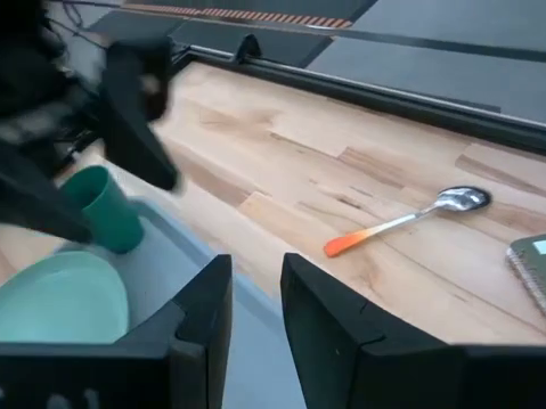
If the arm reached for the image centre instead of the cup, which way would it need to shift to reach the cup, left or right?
left
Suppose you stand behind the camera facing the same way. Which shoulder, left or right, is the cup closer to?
left
